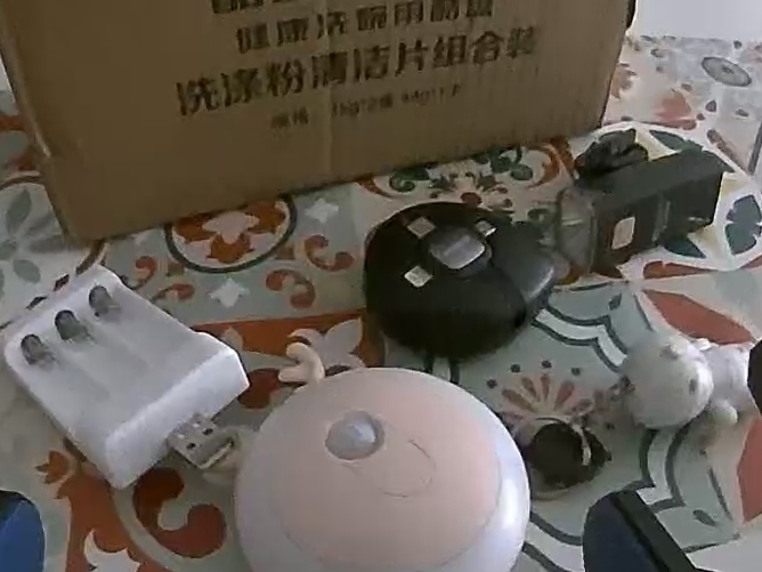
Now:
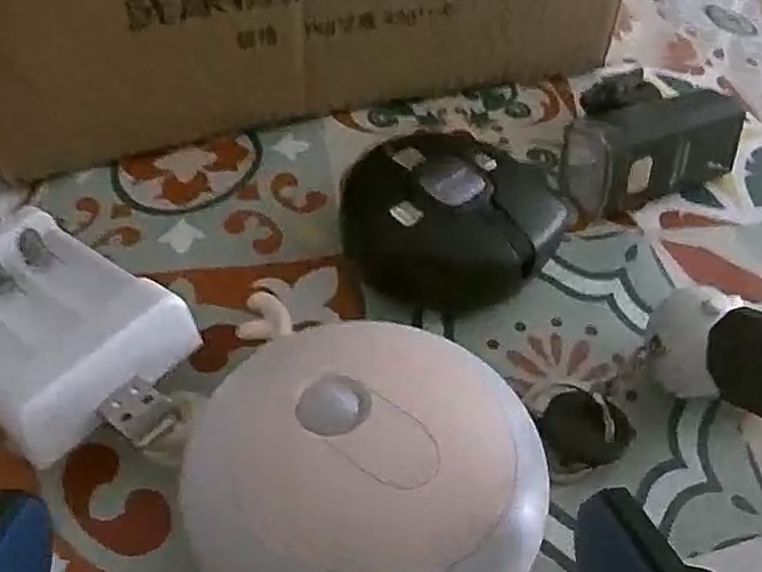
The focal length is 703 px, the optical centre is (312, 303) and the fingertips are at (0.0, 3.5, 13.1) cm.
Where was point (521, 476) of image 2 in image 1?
[505, 493]
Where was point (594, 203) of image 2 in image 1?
[583, 259]
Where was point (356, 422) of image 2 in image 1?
[373, 449]
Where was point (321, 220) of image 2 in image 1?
[347, 278]
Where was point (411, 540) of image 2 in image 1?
[414, 543]
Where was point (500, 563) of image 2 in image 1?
[485, 562]
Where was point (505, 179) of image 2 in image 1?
[503, 244]
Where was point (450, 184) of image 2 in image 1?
[454, 251]
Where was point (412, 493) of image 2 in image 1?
[416, 506]
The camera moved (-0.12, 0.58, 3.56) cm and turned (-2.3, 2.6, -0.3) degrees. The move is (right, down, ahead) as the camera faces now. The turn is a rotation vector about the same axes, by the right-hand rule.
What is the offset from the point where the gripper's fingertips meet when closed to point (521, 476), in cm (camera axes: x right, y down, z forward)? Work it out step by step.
Match in image 1: (505, 493)
Lens distortion: small
With the camera's turn undone = (505, 493) rotated by (2.3, -2.6, 0.3) degrees = (468, 462)
Parallax in x = 468 - 521 = -53 px
Pixels from centre = 468 - 312 = 156 px
Depth = (focal length * move right - pixels from centre * move ahead) / parallax = (703 * (-0.12) - 156 * 3.56) / (-53) = (-84.36 - 555.36) / (-53) = -639.72 / (-53) = 12.1 cm
Right of the camera: about 3.8 cm
Down from the camera: about 3.1 cm
From the fingertips = (right, down, depth) - fingertips = (3.8, 3.1, 12.1) - (0.0, 3.5, 13.1) = (3.8, -0.4, -1.0) cm
Between the fingers? maybe
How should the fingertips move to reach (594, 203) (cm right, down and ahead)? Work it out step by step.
Match in image 1: (583, 259)
Lens distortion: large, but it has little effect on this depth
With the camera's turn undone = (583, 259) rotated by (2.3, -2.6, 0.3) degrees = (548, 233)
Parallax in x = 548 - 594 = -46 px
Pixels from centre = 548 - 312 = 236 px
Depth = (focal length * move right - pixels from centre * move ahead) / parallax = (703 * (-0.12) - 236 * 3.56) / (-46) = (-84.36 - 840.16) / (-46) = -924.52 / (-46) = 20.1 cm
Right of the camera: about 8.6 cm
Down from the camera: about -3.0 cm
From the fingertips = (right, down, depth) - fingertips = (8.6, -3.0, 20.1) - (0.0, 3.5, 13.1) = (8.6, -6.5, 7.0) cm
Between the fingers? no
